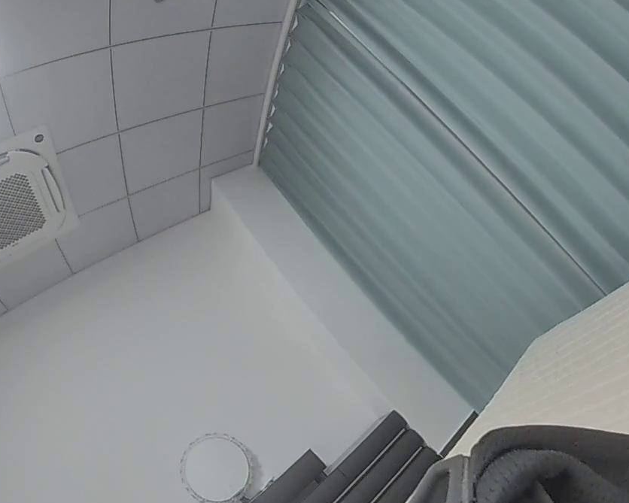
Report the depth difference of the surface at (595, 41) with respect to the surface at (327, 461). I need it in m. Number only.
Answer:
-1.64
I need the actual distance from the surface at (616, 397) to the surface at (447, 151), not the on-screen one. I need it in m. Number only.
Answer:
1.59
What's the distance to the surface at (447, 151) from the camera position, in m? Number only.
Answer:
1.95
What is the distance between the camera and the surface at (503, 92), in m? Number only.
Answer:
1.55
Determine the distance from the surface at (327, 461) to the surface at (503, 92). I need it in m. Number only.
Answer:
2.71
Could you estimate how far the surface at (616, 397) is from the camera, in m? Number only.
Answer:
0.61
